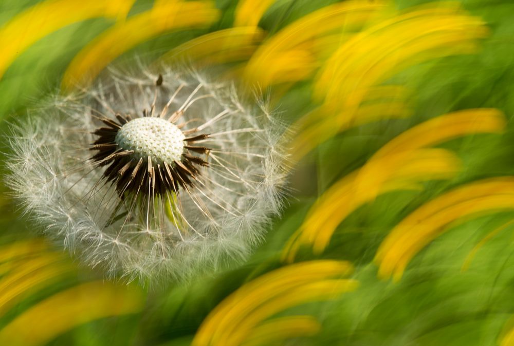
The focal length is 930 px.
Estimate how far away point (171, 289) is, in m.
0.16
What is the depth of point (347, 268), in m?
0.16
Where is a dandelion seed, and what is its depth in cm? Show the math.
Pixel: (151, 172)
Edge pixels: (9, 166), (282, 178)
Span in the image = √((282 - 9)² + (178 - 166)²) = 273 px
Actual span ≈ 4.6 cm
Distance = focal length · actual span / span in the image = 930 · 4.6 / 273 = 15.7 cm
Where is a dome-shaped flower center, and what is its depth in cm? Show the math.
Pixel: (152, 139)
Edge pixels: (117, 132), (183, 146)
Span in the image = √((183 - 117)² + (146 - 132)²) = 67 px
Actual span ≈ 1.1 cm
Distance = focal length · actual span / span in the image = 930 · 1.1 / 67 = 15.3 cm
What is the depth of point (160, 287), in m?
0.16
